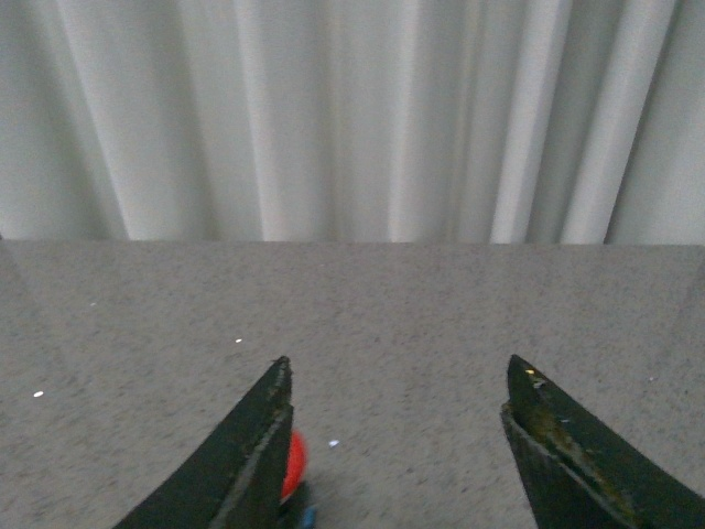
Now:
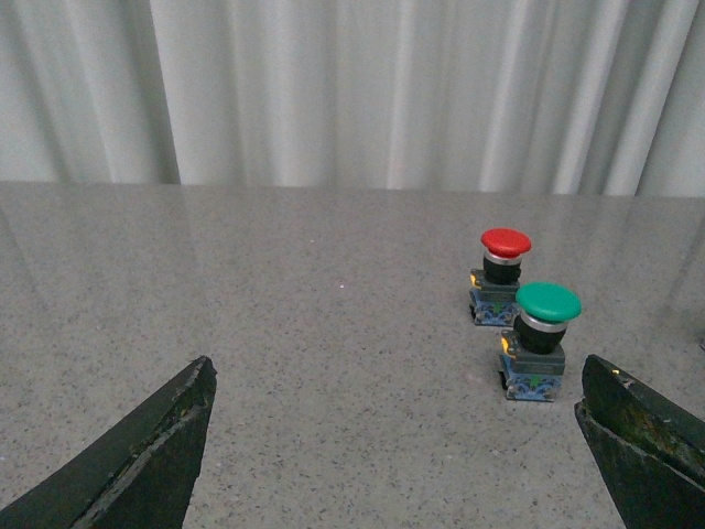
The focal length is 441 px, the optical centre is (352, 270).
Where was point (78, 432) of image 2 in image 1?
out of view
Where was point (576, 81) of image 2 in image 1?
[508, 107]
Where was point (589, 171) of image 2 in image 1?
[537, 224]
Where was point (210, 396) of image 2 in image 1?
on the gripper
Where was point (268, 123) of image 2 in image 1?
[102, 172]
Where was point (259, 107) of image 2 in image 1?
[87, 151]
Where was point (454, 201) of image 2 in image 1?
[344, 274]
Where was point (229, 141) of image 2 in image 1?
[58, 195]
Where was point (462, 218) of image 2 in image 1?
[339, 309]
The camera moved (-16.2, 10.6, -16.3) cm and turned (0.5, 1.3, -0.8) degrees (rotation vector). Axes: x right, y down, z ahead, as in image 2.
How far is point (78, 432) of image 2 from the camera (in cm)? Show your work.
In image 1: out of view, so can't triangulate
Depth ≈ 26.2 cm
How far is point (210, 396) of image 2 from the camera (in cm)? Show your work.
In image 1: it moves with the camera, so can't triangulate
Depth ≈ 9.8 cm
